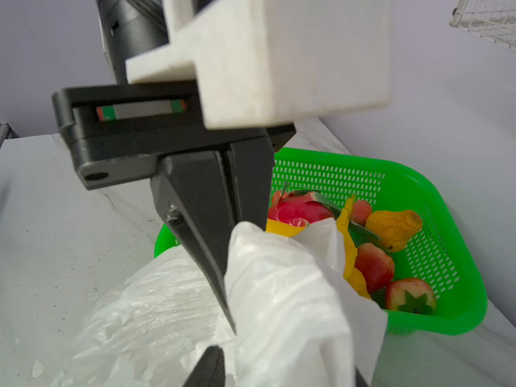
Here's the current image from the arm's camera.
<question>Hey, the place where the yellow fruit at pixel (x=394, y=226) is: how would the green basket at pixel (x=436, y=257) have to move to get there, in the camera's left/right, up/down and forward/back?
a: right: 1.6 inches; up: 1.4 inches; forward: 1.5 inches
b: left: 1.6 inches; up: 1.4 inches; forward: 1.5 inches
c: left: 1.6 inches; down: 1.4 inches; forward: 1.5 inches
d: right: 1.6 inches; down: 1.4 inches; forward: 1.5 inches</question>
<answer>b</answer>
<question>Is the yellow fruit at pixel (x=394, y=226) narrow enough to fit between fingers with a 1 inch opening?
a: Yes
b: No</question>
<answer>b</answer>
